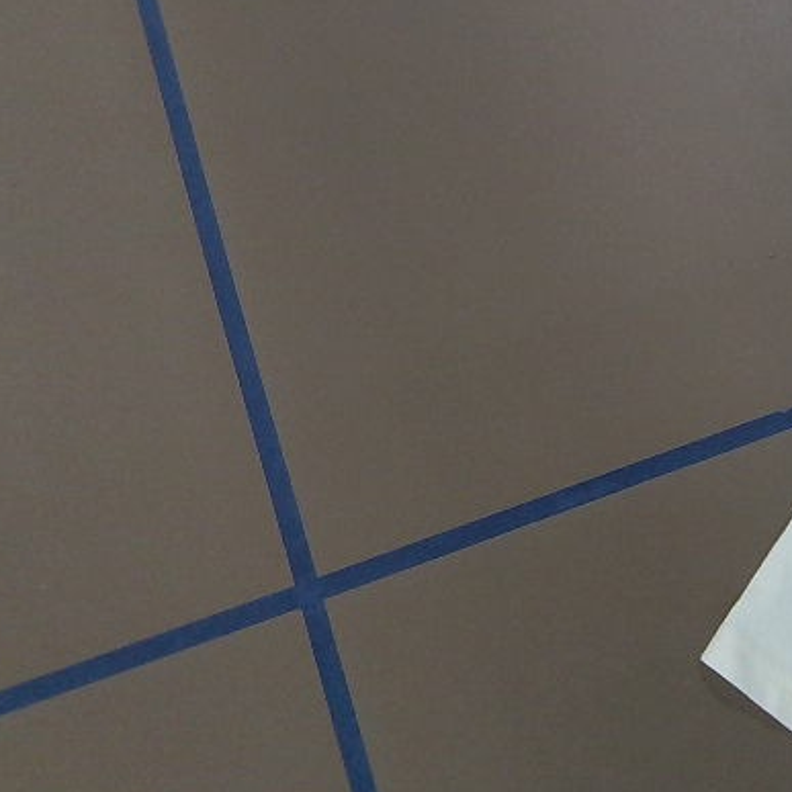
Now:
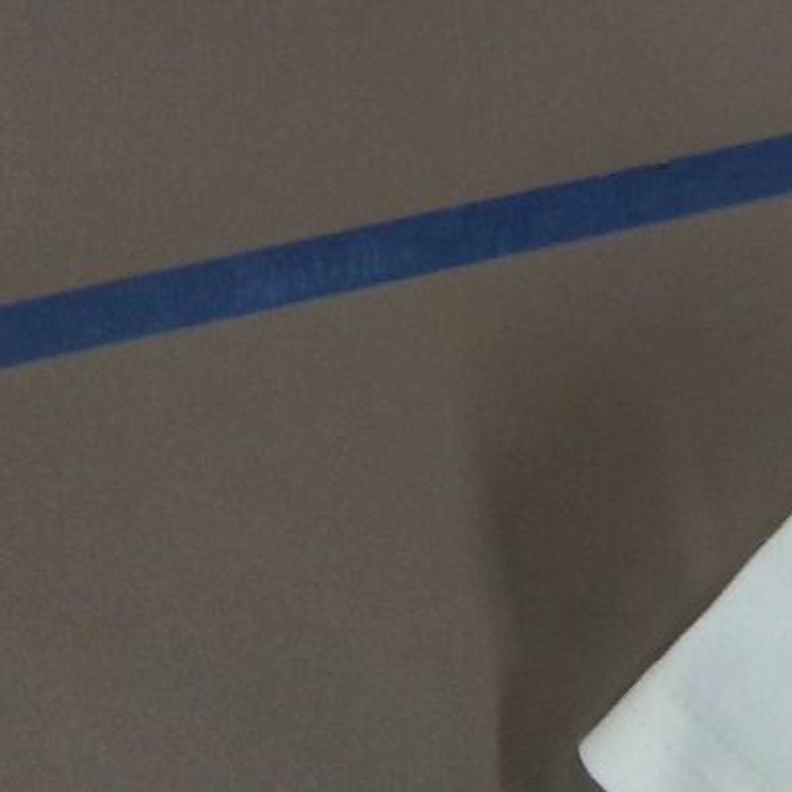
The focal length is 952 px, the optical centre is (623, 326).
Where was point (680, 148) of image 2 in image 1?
[702, 435]
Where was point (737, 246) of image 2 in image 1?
[727, 467]
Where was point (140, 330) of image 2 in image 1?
[523, 523]
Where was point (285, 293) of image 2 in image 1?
[572, 504]
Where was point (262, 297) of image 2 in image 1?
[565, 506]
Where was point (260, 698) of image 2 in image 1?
[580, 656]
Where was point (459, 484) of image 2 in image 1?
[642, 565]
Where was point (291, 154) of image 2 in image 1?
[569, 454]
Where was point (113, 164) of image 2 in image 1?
[508, 466]
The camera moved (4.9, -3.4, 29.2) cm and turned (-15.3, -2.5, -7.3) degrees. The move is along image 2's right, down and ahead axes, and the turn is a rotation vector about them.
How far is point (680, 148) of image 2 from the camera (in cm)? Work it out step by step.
In image 1: (702, 435)
Lens distortion: small
With the camera's turn undone = (702, 435) rotated by (15.3, 2.5, 7.3) degrees = (746, 192)
Shift in x = 746 - 680 = 66 px
Pixels from centre = 746 - 623 = 123 px
Depth = (focal length * move right - pixels from centre * move ahead) / shift = (952 * 4.9 - 123 * 29.2) / 66 = (4664.8 - 3591.6) / 66 = 1073.2 / 66 = 16.3 cm
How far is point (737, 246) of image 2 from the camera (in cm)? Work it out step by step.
In image 1: (727, 467)
Lens distortion: small
With the camera's turn undone = (727, 467) rotated by (15.3, 2.5, 7.3) degrees = (766, 227)
Shift in x = 766 - 737 = 29 px
Pixels from centre = 766 - 623 = 143 px
Depth = (focal length * move right - pixels from centre * move ahead) / shift = (952 * 4.9 - 143 * 29.2) / 29 = (4664.8 - 4175.6) / 29 = 489.2 / 29 = 16.9 cm
